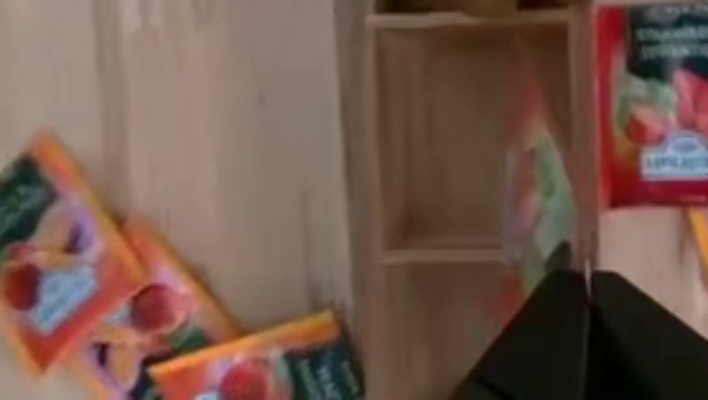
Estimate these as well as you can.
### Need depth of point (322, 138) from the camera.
Estimated at 13.0 inches.

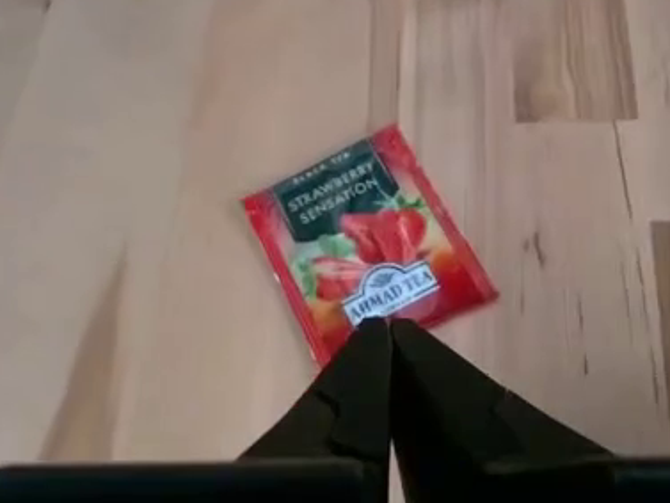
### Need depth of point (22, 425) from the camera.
Estimated at 8.3 inches.

